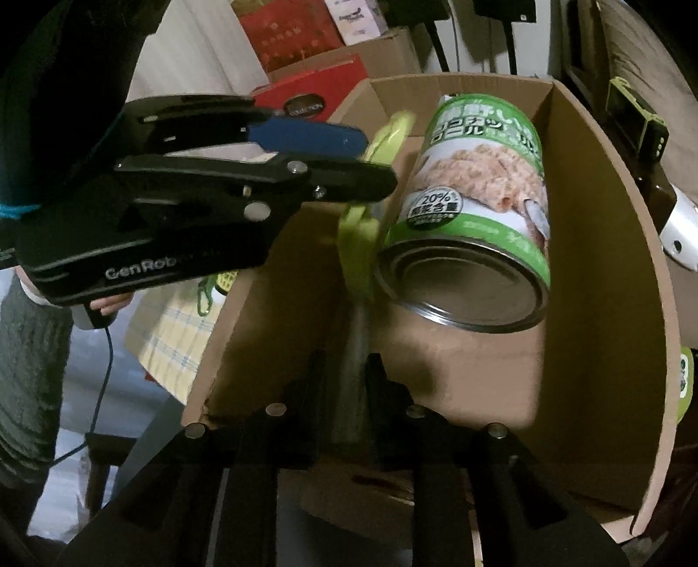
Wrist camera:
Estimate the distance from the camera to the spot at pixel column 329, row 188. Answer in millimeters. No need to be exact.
94 mm
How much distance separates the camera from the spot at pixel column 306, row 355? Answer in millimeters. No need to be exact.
191 mm
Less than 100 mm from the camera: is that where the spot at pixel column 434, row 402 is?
No
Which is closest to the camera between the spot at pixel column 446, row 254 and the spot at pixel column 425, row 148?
The spot at pixel column 446, row 254
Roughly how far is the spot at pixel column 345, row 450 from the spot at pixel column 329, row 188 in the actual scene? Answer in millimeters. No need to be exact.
163 mm
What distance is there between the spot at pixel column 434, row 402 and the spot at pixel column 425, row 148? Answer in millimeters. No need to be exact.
165 mm
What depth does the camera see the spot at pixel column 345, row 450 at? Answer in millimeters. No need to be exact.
161 mm
